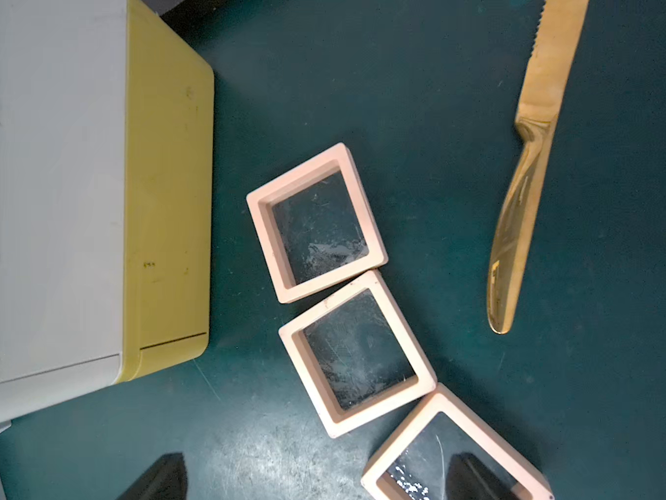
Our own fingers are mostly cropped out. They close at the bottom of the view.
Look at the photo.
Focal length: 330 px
If the gripper were to line up with the white tier seen at (32, 203), would it shift left or right?
(A) right
(B) left
Answer: B
In the image seen by the wrist camera, must the arm shift upward or downward to aim at the white tier seen at (32, 203)?
(A) up
(B) down
Answer: A
how much further does the gripper need to advance to be level with the white tier seen at (32, 203)
(A) 30 mm
(B) 66 mm
(C) 14 mm
(D) 144 mm
Answer: B
